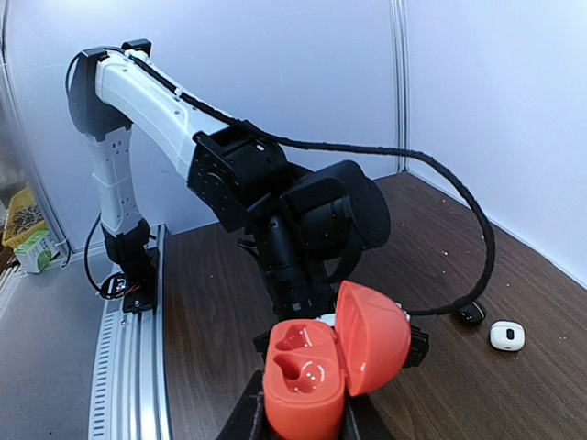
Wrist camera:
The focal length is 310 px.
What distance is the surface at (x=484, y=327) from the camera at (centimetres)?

Roughly 38.8 cm

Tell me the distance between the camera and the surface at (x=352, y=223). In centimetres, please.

Roughly 21.6 cm

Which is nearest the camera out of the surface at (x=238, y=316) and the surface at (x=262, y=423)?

The surface at (x=262, y=423)

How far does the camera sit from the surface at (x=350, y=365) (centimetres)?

Roughly 7.4 cm

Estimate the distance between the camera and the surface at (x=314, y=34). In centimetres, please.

Roughly 67.9 cm

